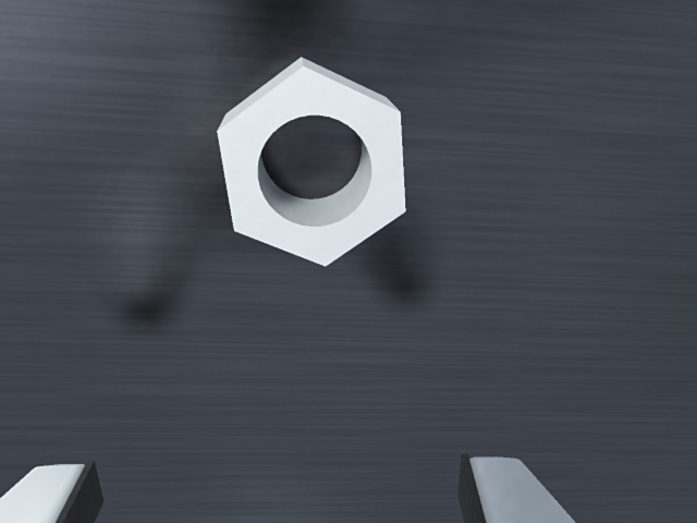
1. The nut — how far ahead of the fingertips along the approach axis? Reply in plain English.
About 0.8 in.
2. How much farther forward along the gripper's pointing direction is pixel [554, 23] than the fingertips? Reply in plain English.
About 1.3 in along the axis.
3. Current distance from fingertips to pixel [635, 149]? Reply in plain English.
The gap is 3.1 in.
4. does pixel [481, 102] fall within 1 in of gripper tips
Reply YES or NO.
NO
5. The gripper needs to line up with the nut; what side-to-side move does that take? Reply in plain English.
Estimate: 0.3 in to the right.
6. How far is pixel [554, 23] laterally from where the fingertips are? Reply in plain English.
That's 1.7 in to the right.
